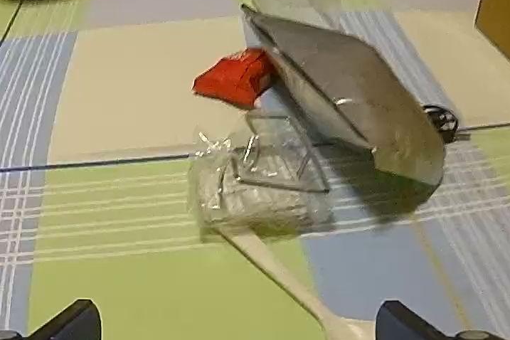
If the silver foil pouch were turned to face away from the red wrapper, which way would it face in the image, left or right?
right
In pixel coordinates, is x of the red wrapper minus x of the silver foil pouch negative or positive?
negative
